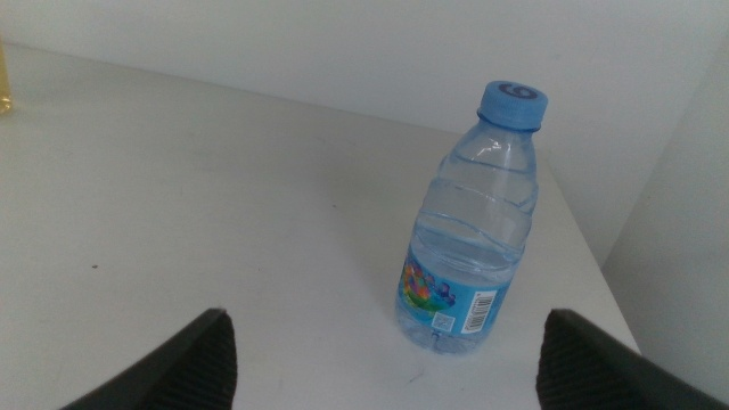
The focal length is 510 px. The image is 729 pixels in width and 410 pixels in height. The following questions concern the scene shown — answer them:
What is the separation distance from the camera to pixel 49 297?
0.987ft

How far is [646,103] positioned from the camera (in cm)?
58.2

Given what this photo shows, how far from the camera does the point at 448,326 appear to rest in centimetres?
29.3

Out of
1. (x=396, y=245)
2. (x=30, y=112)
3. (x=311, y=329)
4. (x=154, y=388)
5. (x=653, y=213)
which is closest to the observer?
(x=154, y=388)

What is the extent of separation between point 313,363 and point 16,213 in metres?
0.234

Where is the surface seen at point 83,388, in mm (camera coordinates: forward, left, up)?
(257, 139, -92)

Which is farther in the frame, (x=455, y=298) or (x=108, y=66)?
(x=108, y=66)

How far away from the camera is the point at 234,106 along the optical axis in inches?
22.25

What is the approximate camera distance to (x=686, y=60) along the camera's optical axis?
1.820ft

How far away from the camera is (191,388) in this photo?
3.61 inches

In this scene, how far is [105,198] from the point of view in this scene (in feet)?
1.270

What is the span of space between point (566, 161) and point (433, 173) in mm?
203

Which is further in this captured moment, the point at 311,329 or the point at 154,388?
the point at 311,329

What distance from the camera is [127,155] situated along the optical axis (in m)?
0.442

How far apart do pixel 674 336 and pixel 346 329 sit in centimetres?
39.3

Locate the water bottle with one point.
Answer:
(473, 222)

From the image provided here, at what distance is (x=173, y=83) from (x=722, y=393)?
626 mm

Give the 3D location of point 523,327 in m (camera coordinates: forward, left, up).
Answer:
(0.353, -0.108, -0.084)
